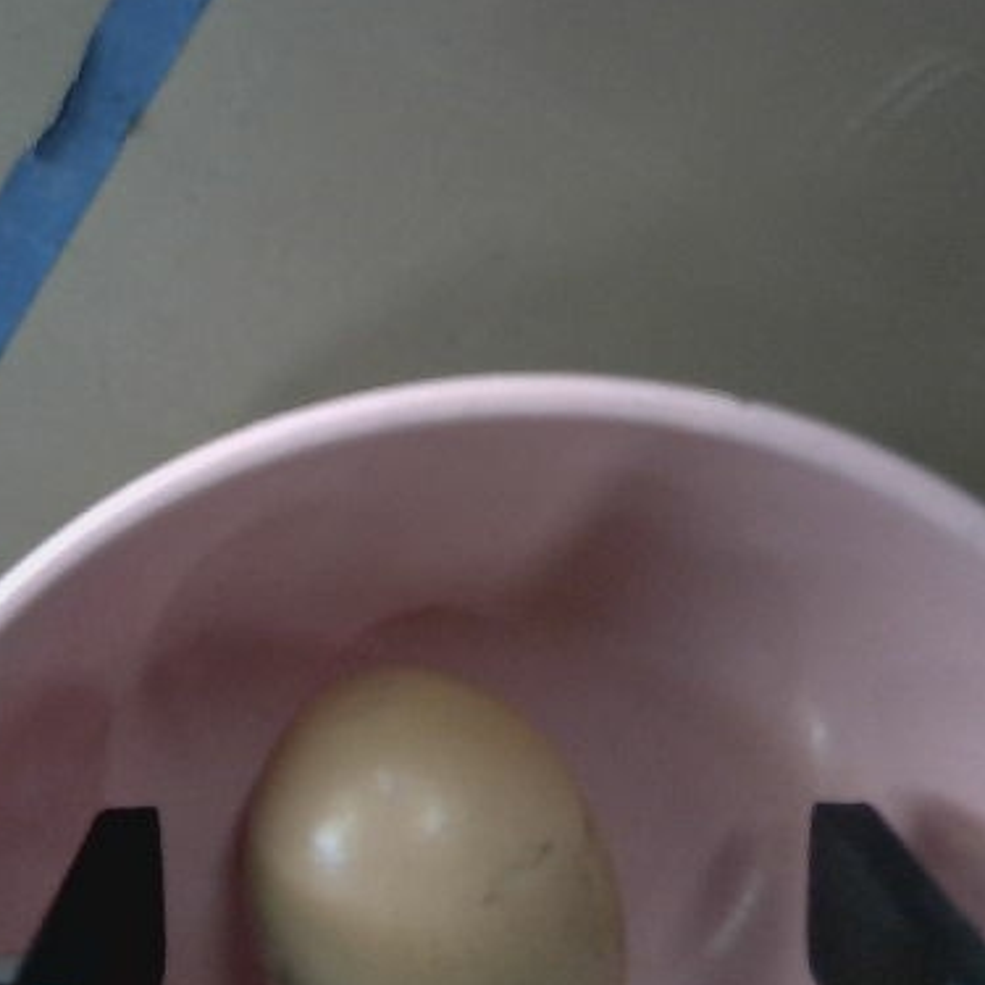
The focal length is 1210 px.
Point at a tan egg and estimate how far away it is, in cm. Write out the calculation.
Location: (426, 868)
Endpoints: (245, 853), (605, 853)
Size in pixels = 605 − 245 = 360 px
Actual size ≈ 4.2 cm
Depth = focal length × actual size / size in pixels = 1210 × 4.2 / 360 = 14.1 cm
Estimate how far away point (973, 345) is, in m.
0.15
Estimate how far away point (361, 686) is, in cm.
14.8
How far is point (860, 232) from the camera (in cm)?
15.0
